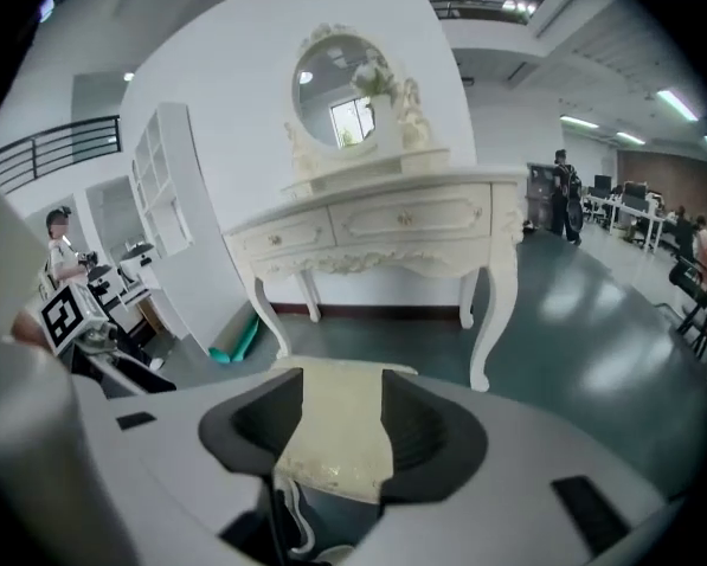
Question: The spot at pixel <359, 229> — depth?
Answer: ~44.2 cm

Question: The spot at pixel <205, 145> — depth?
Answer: ~79.9 cm

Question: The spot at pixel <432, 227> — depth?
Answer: ~36.6 cm

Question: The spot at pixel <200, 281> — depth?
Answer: ~101.3 cm

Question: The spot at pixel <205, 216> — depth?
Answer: ~100.7 cm

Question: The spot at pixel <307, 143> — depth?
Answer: ~68.2 cm

